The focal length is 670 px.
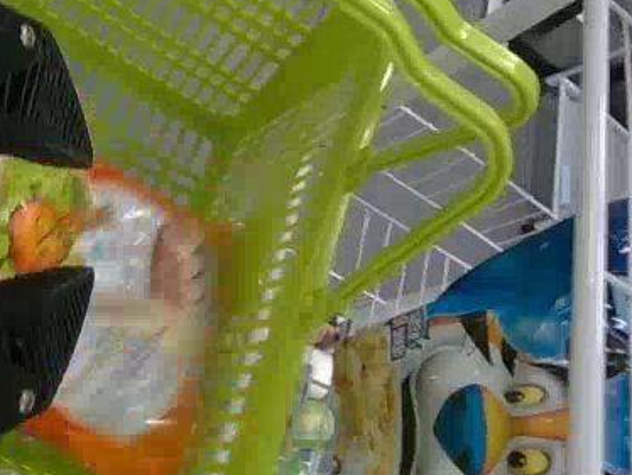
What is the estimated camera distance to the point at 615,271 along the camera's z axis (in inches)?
15.23

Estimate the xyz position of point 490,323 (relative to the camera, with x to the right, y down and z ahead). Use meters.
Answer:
(0.115, 0.056, 0.439)

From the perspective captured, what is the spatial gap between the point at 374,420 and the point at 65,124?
1.130 ft

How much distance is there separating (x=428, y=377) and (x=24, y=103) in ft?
1.133

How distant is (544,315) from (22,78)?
0.348 m

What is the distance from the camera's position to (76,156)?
0.576ft

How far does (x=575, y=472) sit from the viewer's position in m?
0.220

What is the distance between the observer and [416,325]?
0.474 metres

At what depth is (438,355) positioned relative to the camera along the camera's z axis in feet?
1.464

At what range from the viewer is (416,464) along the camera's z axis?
423 millimetres

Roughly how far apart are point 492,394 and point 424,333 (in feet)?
0.223

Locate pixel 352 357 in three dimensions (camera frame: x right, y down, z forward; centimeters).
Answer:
(2.7, 8.8, 49.5)

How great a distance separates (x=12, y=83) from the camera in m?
0.149

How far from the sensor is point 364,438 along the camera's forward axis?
1.505 ft

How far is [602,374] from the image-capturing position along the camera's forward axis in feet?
0.773

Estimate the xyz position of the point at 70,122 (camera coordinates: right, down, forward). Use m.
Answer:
(-0.063, -0.029, 0.169)

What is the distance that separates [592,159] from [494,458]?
0.204 meters
